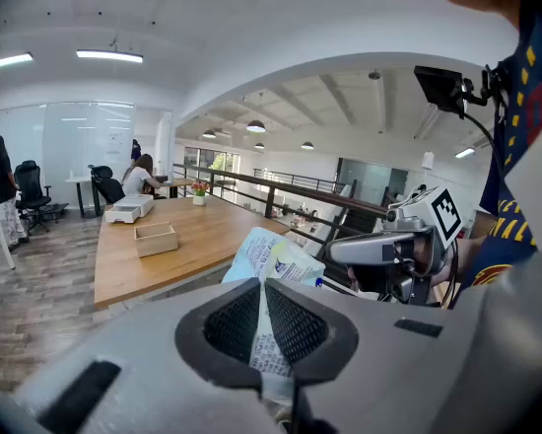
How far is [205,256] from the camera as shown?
0.559 metres

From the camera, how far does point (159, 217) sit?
789mm

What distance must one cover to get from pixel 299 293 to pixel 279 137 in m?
7.667

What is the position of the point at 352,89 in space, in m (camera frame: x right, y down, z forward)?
(2.299, -3.424, 2.991)

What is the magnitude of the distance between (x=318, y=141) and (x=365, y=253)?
6885 mm

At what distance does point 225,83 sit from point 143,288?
2.646 meters

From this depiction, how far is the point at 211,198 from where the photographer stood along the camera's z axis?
136.0 centimetres

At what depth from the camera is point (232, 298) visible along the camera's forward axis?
8.2 centimetres

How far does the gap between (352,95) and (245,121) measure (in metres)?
4.312

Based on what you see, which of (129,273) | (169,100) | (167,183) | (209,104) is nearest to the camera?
(129,273)

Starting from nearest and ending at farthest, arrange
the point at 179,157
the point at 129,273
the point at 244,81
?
the point at 129,273
the point at 244,81
the point at 179,157

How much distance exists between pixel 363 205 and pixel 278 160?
21.541ft

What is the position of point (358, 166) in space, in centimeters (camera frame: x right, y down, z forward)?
(367.3, -206.4, 557.7)

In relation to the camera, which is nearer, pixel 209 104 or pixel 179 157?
pixel 209 104

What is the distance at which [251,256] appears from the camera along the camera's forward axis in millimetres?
135

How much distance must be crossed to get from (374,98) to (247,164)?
5801mm

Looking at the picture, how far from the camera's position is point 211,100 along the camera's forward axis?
1962mm

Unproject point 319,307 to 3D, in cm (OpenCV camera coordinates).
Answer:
(2.6, 4.8, 7.3)

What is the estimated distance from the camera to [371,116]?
4086mm

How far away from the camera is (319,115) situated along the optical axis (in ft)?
16.896

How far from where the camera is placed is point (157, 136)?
2987 millimetres

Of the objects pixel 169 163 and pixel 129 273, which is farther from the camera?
pixel 169 163

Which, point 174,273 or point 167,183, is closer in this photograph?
point 174,273
